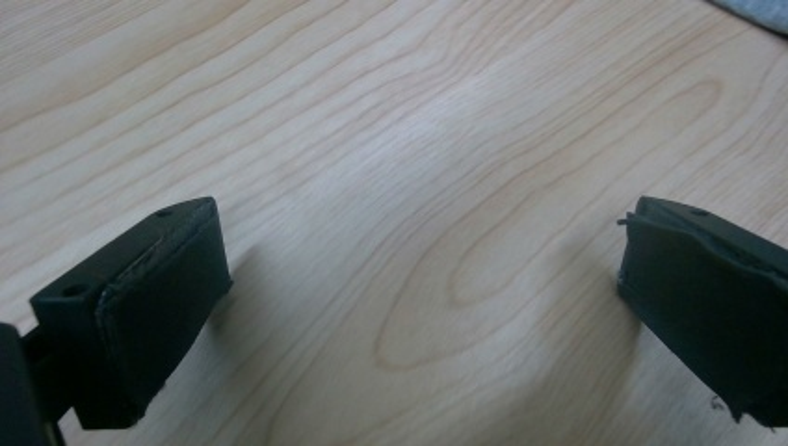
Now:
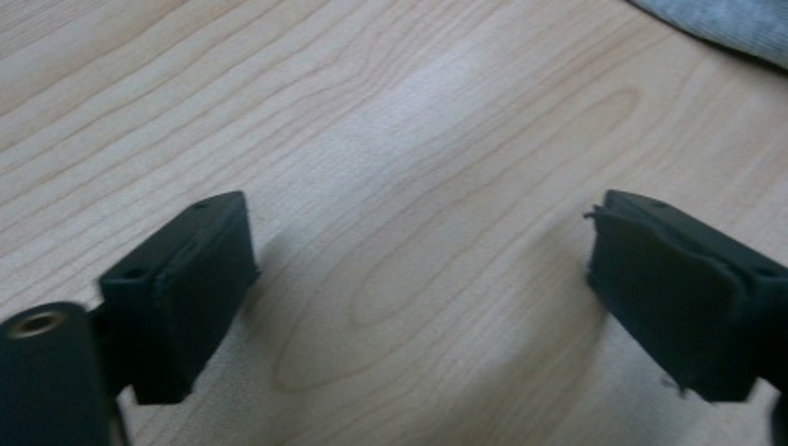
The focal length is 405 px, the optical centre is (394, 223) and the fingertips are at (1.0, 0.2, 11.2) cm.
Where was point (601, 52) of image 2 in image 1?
[680, 45]
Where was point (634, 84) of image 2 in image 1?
[717, 75]
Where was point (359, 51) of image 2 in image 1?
[441, 38]
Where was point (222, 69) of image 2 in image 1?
[289, 64]
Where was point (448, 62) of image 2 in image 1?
[529, 51]
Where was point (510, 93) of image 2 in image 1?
[591, 83]
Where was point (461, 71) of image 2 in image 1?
[542, 61]
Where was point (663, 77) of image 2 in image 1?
[745, 69]
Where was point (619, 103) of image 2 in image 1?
[704, 92]
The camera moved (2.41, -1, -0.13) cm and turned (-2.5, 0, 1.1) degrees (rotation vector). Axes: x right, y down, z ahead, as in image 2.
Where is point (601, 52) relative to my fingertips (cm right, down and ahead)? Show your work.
In image 1: (680, 45)
Lens distortion: small
Corrected for the turn = (680, 45) rotated by (2.5, 0, -1.1) degrees = (682, 18)
Parallax in x = 682 − 601 = 81 px
Pixels from centre = 682 − 394 = 288 px
Depth = (focal length × move right − pixels from centre × move ahead) ÷ parallax = (405 × 2.41 − 288 × (-0.13)) ÷ 81 = (976.05 − (-37.44)) ÷ 81 = 1013.49 ÷ 81 = 12.5 cm
Right of the camera = (x − centre x) × depth ÷ focal length = (601 − 394) × 12.5 ÷ 405 = 6.4 cm
Down from the camera = (y − centre y) × depth ÷ focal length = (52 − 223) × 12.5 ÷ 405 = -5.3 cm
Offset = (right, down, depth) − fingertips = (6.4, -5.3, 12.5) − (1.0, 0.2, 11.2) = (5.4, -5.5, 1.3) cm
Is that point where the fingertips would close? no
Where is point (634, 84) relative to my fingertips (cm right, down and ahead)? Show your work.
In image 1: (717, 75)
Lens distortion: small
Corrected for the turn = (717, 75) rotated by (2.5, 0, -1.1) degrees = (720, 48)
Parallax in x = 720 − 634 = 86 px
Pixels from centre = 720 − 394 = 326 px
Depth = (focal length × move right − pixels from centre × move ahead) ÷ parallax = (405 × 2.41 − 326 × (-0.13)) ÷ 86 = (976.05 − (-42.38)) ÷ 86 = 1018.43 ÷ 86 = 11.8 cm
Right of the camera = (x − centre x) × depth ÷ focal length = (634 − 394) × 11.8 ÷ 405 = 7.0 cm
Down from the camera = (y − centre y) × depth ÷ focal length = (84 − 223) × 11.8 ÷ 405 = -4.0 cm
Offset = (right, down, depth) − fingertips = (7.0, -4.0, 11.8) − (1.0, 0.2, 11.2) = (6.0, -4.2, 0.6) cm
Is that point where the fingertips would close? no
